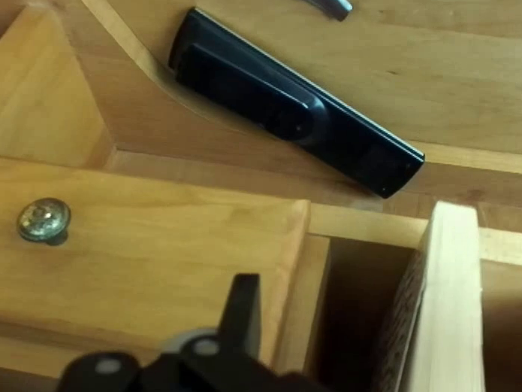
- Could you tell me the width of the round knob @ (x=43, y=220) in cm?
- approx. 2.0 cm
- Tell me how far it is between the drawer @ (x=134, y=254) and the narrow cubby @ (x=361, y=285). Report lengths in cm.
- approx. 11.8 cm
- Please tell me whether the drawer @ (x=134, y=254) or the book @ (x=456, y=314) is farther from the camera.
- the drawer
